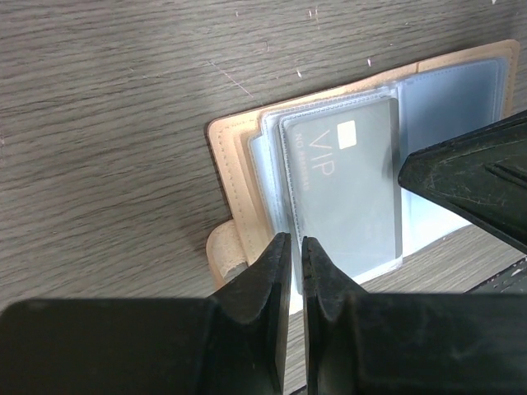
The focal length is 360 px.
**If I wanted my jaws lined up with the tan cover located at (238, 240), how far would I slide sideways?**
Probably 2.4 centimeters to the left.

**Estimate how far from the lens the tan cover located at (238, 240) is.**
Somewhere near 15.4 centimeters.

